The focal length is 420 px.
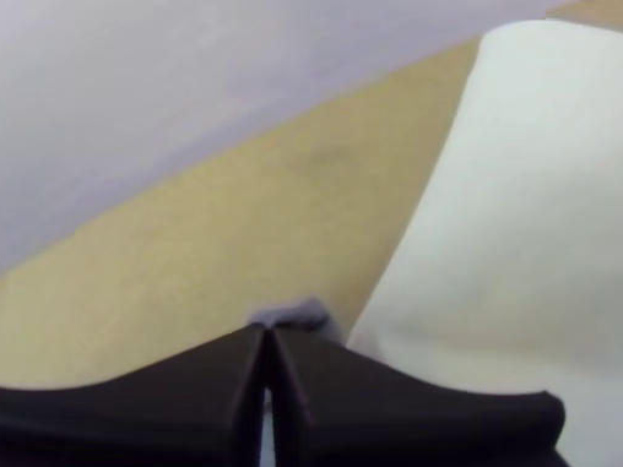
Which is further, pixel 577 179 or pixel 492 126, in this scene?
pixel 492 126

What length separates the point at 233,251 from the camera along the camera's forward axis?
213 mm

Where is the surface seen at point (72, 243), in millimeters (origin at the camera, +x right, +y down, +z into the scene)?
(-174, 8, 274)

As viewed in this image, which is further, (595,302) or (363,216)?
(363,216)

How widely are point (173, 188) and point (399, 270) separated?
0.168m

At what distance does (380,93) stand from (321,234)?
9.0cm

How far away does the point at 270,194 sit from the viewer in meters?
0.222

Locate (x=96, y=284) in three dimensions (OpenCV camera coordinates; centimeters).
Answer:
(-13.7, 3.4, 24.3)

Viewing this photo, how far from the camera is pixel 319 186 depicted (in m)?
0.211

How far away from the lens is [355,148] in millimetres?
214

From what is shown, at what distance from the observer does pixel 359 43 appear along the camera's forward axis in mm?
331

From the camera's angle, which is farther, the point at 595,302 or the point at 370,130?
the point at 370,130

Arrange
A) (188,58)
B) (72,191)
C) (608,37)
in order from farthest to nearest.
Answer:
(72,191)
(188,58)
(608,37)

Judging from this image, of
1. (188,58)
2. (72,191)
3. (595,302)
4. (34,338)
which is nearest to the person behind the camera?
(595,302)

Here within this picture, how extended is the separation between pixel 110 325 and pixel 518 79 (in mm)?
244

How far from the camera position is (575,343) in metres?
0.104

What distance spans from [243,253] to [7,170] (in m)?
0.313

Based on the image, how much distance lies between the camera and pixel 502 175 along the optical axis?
5.35 inches

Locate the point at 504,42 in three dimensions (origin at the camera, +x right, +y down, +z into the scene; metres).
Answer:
(0.088, -0.084, 0.160)

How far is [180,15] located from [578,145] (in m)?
0.277

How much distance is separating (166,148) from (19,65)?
16.2 cm

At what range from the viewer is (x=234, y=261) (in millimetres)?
210

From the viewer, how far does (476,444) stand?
0.039 m
